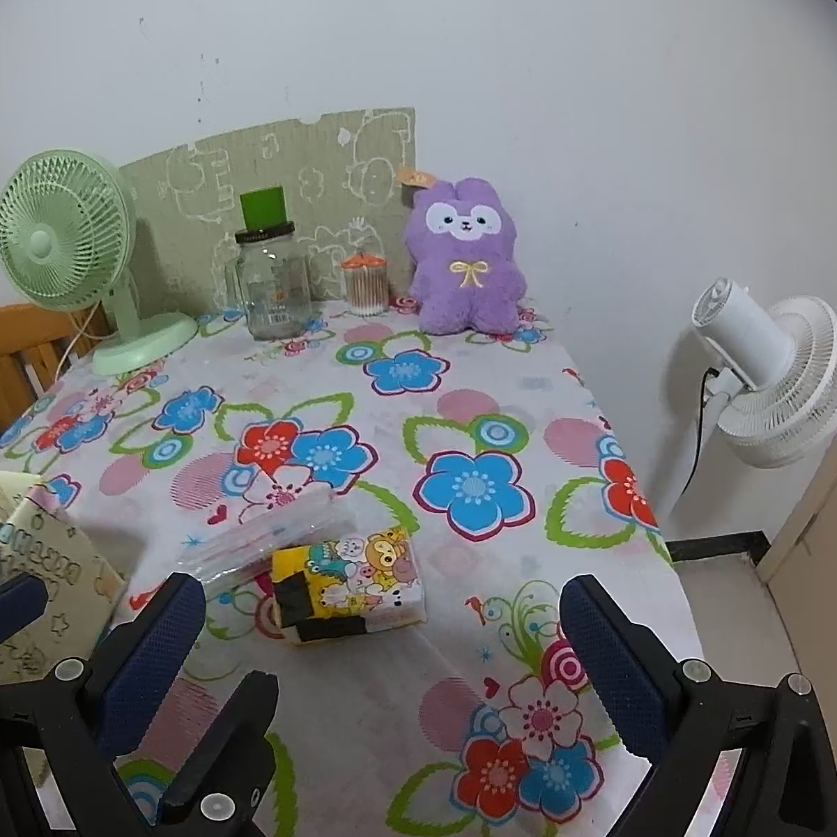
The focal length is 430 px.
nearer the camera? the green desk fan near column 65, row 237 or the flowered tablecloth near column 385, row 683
The flowered tablecloth

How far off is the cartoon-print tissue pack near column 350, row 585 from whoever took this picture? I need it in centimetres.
20.8 cm

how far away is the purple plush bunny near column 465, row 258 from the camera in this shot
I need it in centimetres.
44.7 cm

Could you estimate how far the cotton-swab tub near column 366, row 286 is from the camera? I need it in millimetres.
523 mm

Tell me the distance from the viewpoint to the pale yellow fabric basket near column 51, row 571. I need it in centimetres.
17.1 cm

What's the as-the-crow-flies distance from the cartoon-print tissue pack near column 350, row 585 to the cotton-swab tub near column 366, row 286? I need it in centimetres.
42.4 cm

